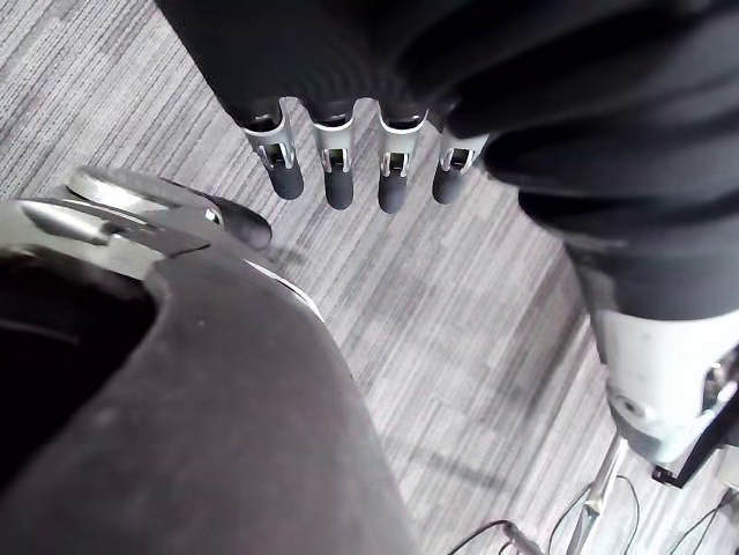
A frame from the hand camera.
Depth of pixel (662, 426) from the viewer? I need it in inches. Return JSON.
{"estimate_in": 4.4}

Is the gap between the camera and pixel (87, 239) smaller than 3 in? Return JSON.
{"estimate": false}

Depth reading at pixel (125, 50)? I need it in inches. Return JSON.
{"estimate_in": 19.2}

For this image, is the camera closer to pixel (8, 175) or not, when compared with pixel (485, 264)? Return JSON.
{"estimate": true}

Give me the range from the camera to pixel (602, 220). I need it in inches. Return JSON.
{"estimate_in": 2.6}

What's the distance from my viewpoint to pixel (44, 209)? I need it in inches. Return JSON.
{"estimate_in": 5.3}

